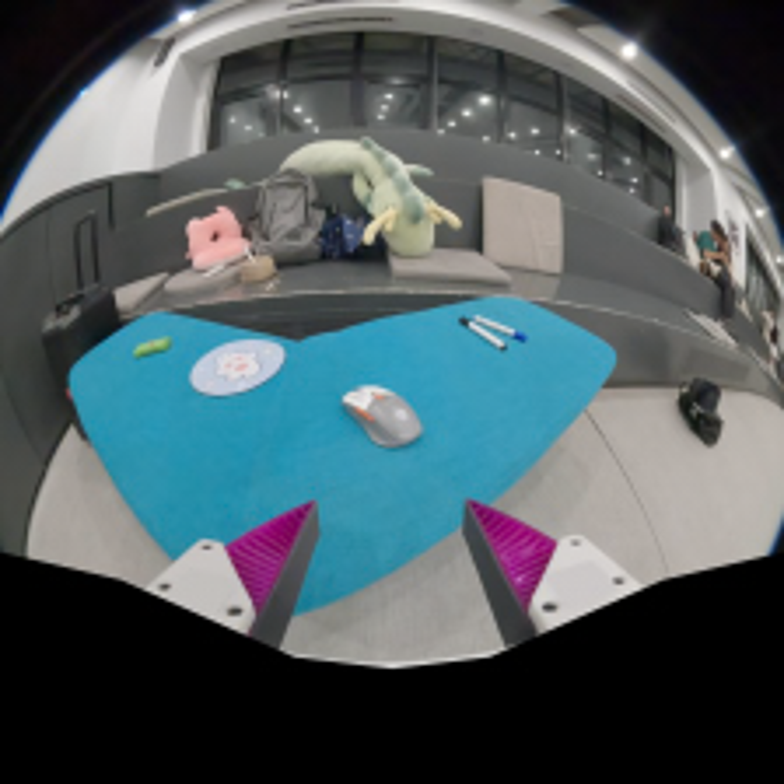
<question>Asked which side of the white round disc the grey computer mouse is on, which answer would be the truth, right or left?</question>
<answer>right</answer>
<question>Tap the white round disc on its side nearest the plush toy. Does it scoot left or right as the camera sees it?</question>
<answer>left</answer>
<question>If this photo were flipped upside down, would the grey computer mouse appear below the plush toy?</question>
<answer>no</answer>
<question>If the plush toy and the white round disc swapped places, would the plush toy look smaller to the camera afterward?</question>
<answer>no</answer>
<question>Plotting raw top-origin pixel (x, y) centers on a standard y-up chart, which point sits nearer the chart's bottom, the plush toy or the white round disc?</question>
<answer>the plush toy</answer>
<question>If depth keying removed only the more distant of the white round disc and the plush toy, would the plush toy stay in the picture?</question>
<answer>no</answer>
